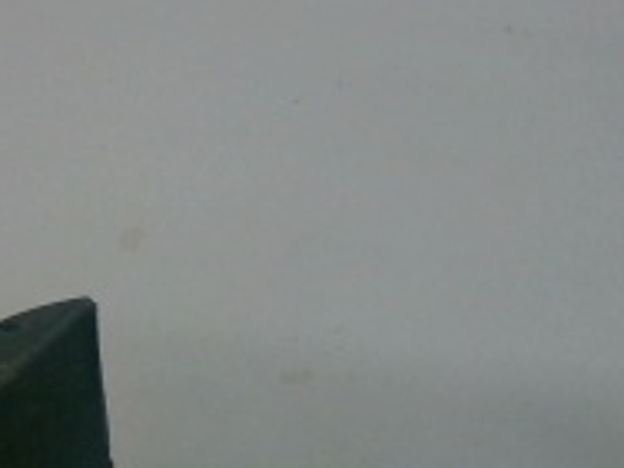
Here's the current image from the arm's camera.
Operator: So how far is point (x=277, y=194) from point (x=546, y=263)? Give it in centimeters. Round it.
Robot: about 7 centimetres
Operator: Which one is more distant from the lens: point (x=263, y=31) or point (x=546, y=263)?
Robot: point (x=263, y=31)
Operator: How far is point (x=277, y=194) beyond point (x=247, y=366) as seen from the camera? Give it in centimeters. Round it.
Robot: about 4 centimetres
